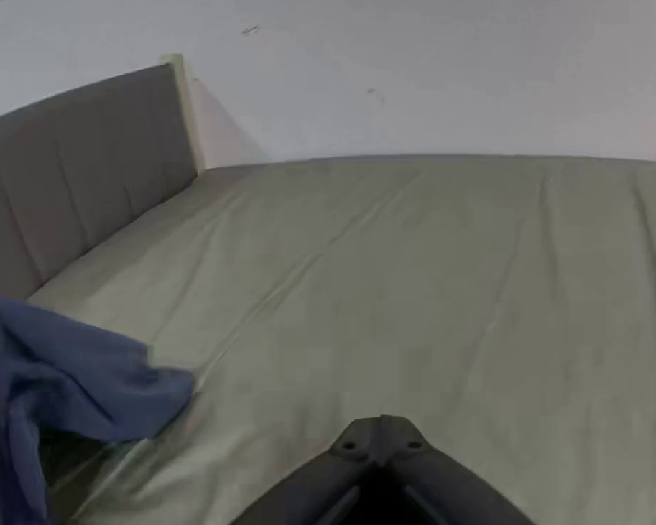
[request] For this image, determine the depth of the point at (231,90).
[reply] approximately 43.7 inches
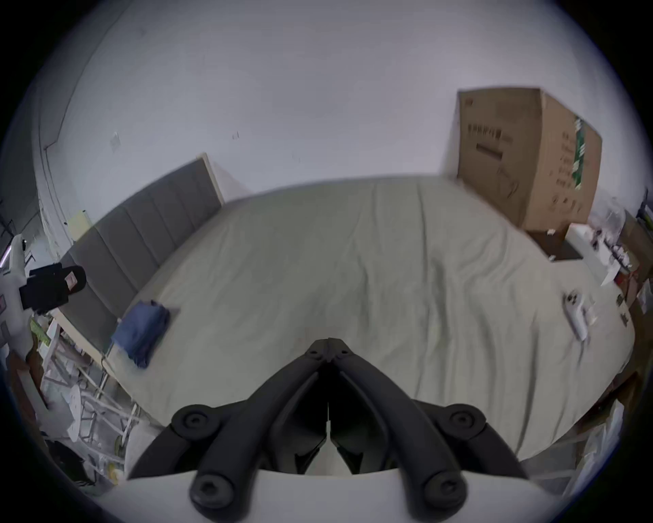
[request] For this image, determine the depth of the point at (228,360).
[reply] approximately 12.2 inches
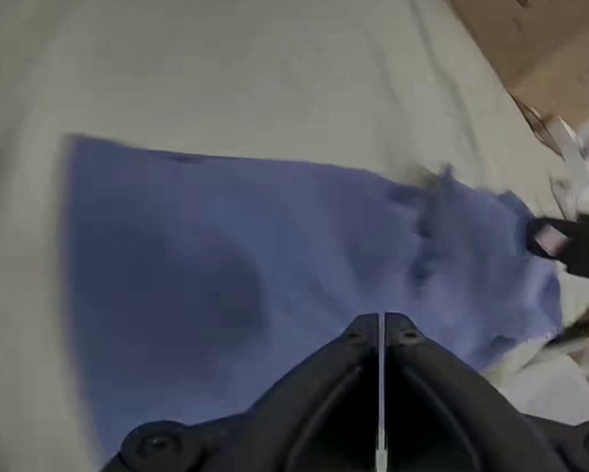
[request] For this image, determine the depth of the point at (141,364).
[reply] approximately 5.5 inches
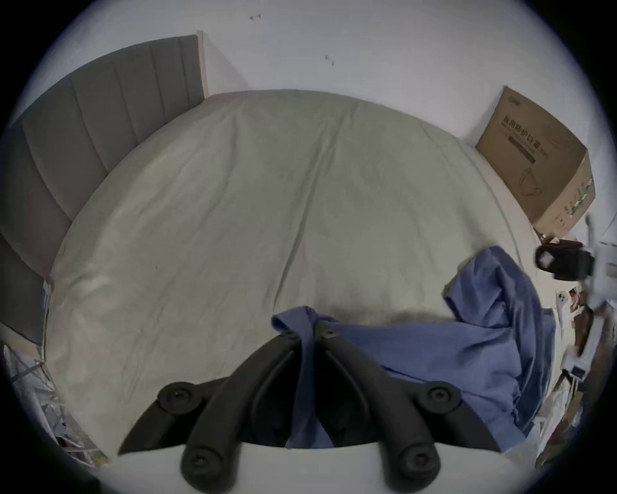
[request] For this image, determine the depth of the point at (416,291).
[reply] approximately 6.8 inches
